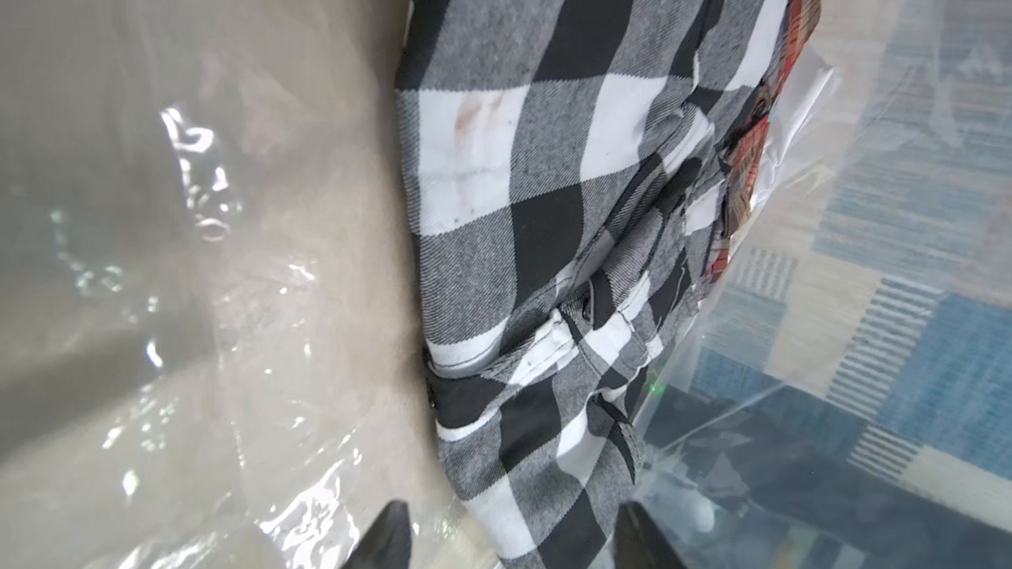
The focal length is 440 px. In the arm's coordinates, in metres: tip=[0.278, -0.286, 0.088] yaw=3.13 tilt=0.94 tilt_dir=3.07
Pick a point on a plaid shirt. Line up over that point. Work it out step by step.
Plaid shirt: pixel (598, 14)
Going straight down, the gripper lands at: (328, 380)
Error right in the picture ≈ 0.084 m
Error up in the picture ≈ 0.089 m
Picture right, in the arm's axes = (cos(yaw), sin(yaw)) = (cos(3.13), sin(3.13)) = (-1.000, 0.012)
Picture up, in the arm's axes = (-sin(yaw), cos(yaw)) = (-0.012, -1.000)
Move = error right * picture right + error up * picture up = 0.084 * (-1.000, 0.012) + 0.089 * (-0.012, -1.000) = (-0.085, -0.088) m
Goal = tip + move = (0.278, -0.286) + (-0.085, -0.088) = (0.193, -0.374) m
Distance to move = sqrt((-0.085)^2 + (-0.088)^2) = 0.122 m
Lined up before the move (within 0.02 m)? 0.122 >= 0.02, so no
